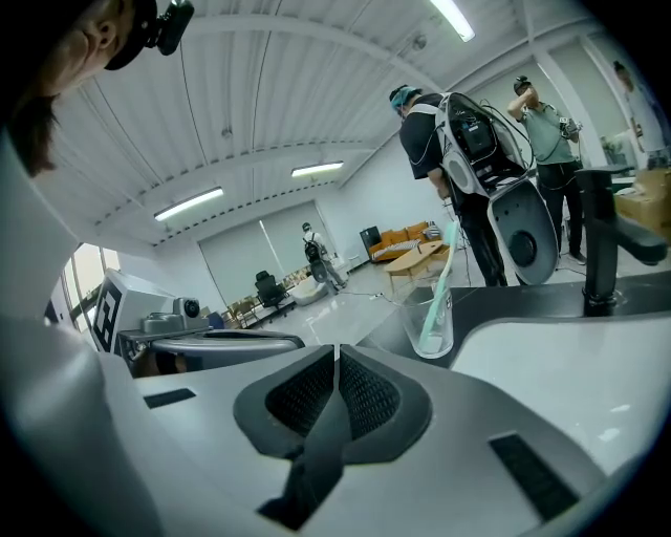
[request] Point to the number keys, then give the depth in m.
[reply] I can't find the number keys in this picture.
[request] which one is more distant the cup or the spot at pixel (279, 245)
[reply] The spot at pixel (279, 245).
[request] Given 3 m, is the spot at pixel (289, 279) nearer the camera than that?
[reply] Nope.
